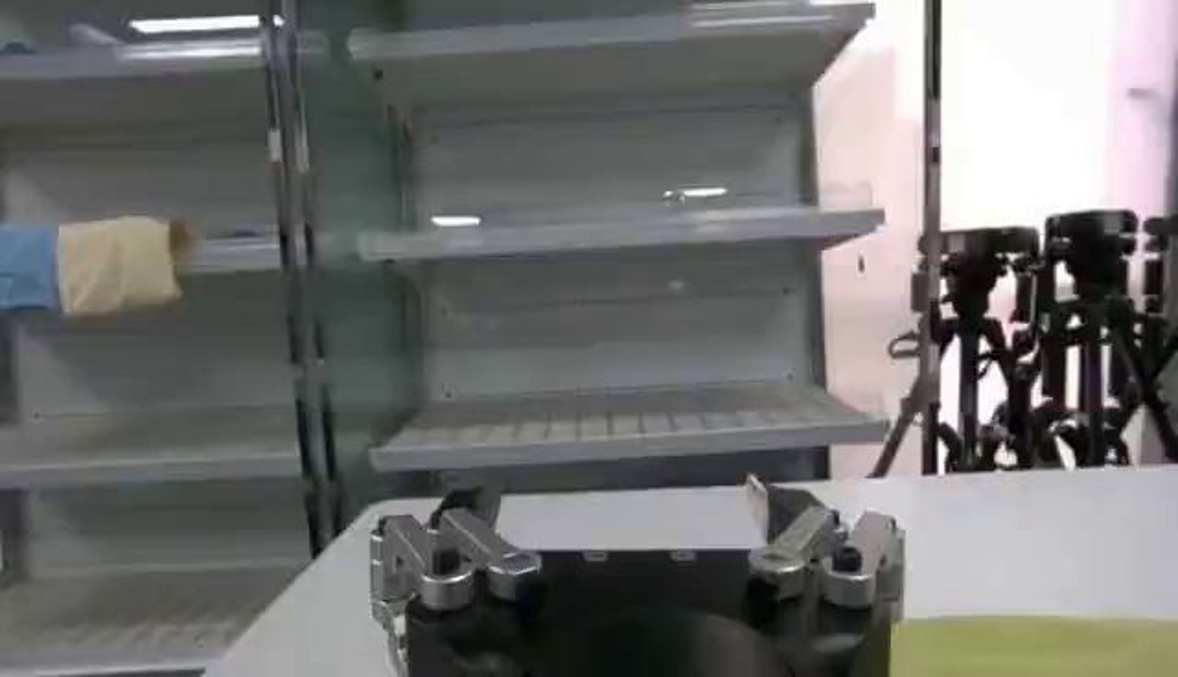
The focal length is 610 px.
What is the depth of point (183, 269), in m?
1.025
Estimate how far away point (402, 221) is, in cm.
134.6
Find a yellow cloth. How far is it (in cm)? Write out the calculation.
Location: (116, 254)
Opposite edges: (58, 273), (175, 258)
Apparent size = √((175 - 58)² + (273 - 258)²) = 118 px
True size ≈ 19.2 cm
Distance from the camera = focal length × true size / apparent size = 610 × 19.2 / 118 = 99.3 cm
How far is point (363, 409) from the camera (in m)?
1.073
